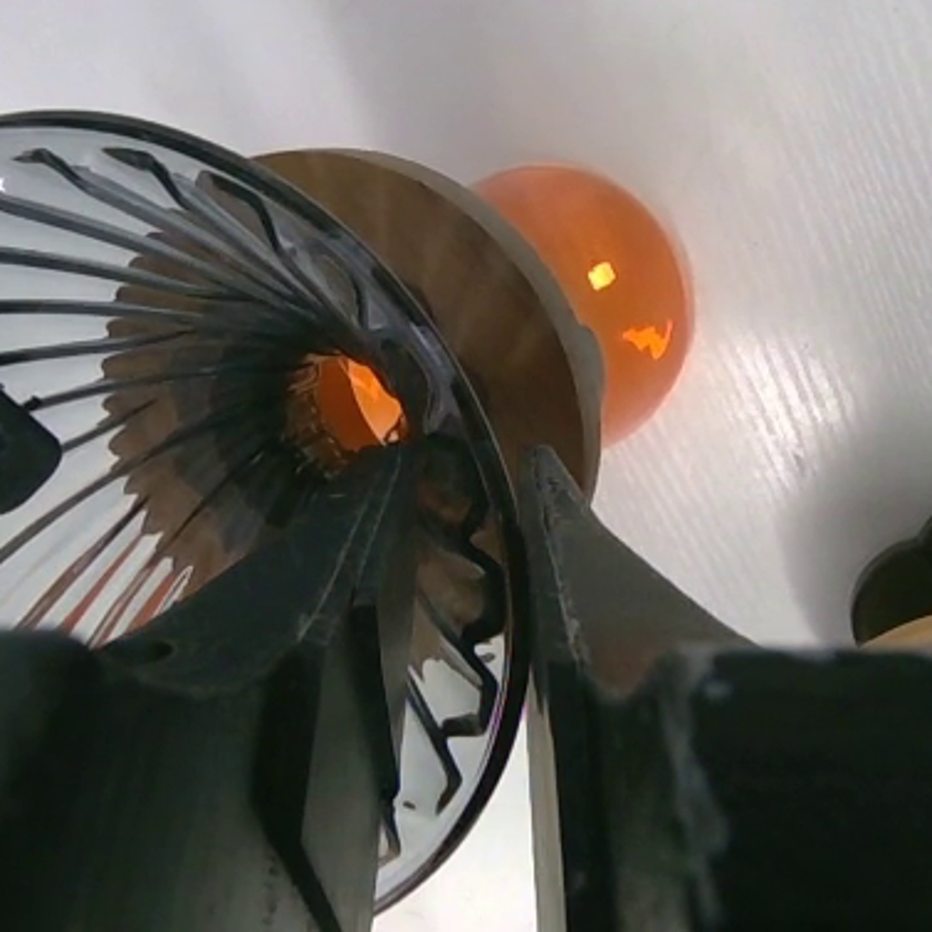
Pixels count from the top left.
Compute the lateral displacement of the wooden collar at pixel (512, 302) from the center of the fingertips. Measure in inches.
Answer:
Right 0.2 in
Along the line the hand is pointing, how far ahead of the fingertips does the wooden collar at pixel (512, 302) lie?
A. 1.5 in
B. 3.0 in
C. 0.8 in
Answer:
C
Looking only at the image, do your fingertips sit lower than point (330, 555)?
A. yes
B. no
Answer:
B
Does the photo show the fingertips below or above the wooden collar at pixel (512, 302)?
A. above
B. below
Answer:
B
